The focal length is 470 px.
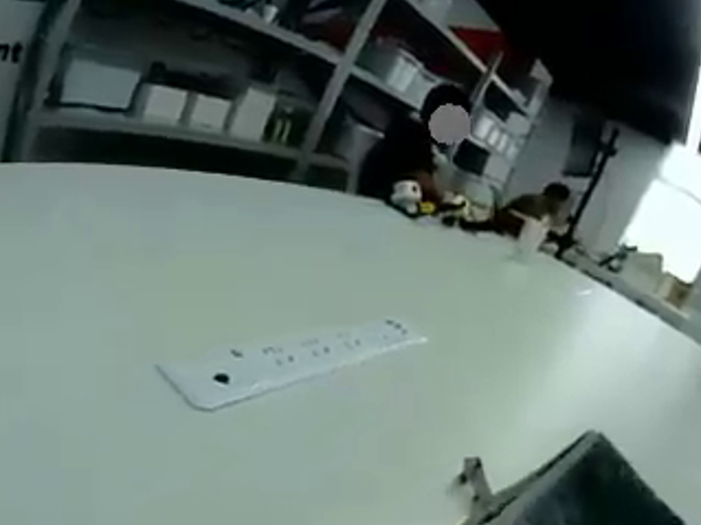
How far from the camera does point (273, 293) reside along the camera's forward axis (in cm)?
44.7

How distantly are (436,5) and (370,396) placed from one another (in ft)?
10.021

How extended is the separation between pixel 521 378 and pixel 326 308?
215mm

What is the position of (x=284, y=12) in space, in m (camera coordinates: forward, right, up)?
(2.603, -0.484, 1.570)

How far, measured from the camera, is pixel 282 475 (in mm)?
220

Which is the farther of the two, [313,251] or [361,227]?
[361,227]

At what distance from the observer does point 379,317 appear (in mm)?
475

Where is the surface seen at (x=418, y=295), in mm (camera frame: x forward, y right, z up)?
(603, 88, -43)

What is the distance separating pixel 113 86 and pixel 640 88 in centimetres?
514.9

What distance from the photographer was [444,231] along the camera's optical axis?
1262 millimetres

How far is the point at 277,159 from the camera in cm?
314.3

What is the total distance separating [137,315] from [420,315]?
0.319m

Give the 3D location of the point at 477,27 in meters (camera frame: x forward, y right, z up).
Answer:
(4.156, 1.106, 2.421)

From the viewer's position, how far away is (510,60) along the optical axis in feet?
15.392

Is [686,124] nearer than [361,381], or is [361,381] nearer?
[361,381]

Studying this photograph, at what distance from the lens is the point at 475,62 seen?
10.970ft

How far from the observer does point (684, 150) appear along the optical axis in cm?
481.3

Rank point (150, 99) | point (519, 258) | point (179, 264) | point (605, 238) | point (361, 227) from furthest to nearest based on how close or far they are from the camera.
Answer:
point (605, 238) > point (150, 99) > point (519, 258) > point (361, 227) > point (179, 264)

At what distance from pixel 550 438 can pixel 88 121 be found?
1.966m

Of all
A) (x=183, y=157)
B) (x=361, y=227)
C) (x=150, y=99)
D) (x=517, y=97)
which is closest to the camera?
(x=361, y=227)

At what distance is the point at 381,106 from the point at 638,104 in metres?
3.776

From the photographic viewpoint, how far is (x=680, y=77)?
3592 mm
